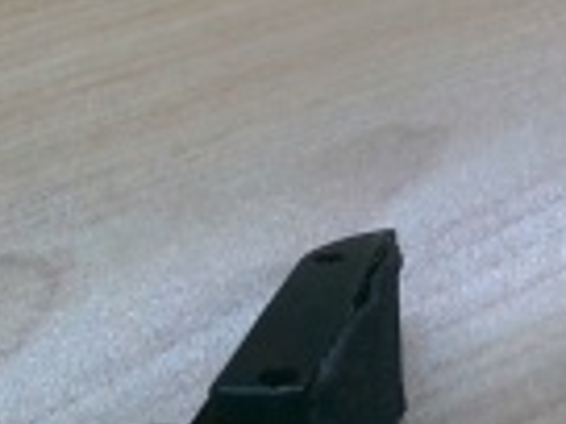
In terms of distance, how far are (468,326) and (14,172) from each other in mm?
61

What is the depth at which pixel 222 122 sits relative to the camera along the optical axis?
126 millimetres

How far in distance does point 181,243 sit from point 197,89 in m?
0.022

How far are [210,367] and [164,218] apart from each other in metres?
0.021

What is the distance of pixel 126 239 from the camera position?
12.1 centimetres

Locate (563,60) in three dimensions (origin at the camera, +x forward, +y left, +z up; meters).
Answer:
(0.123, -0.039, 0.022)

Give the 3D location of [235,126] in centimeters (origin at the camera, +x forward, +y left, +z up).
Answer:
(12.5, 0.6, 1.1)

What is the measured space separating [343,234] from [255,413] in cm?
5.0

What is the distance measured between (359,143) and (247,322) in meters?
0.028

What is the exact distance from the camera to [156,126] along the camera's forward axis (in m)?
0.127

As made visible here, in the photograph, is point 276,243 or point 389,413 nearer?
point 389,413

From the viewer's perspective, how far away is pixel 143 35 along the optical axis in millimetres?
133

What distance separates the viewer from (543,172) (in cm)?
11.7

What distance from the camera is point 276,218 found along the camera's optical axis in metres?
0.119

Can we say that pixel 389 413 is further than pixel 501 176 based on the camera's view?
No

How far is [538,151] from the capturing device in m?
0.118

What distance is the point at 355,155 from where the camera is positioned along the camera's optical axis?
4.77 inches

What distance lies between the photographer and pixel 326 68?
0.127 meters

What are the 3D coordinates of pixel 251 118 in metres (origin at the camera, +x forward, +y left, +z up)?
(0.126, 0.003, 0.012)
